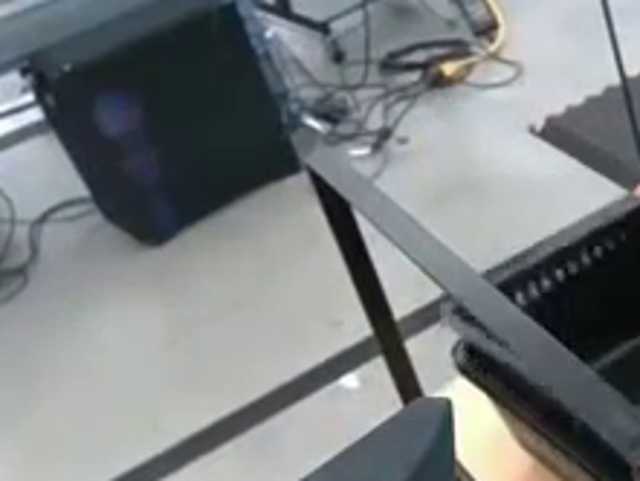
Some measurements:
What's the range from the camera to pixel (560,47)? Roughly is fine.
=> about 118 inches
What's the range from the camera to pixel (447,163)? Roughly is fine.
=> about 102 inches
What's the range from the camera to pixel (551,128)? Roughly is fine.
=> about 101 inches
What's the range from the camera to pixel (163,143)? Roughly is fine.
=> about 104 inches
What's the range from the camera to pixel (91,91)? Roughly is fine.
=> about 99 inches
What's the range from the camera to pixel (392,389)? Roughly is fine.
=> about 75 inches
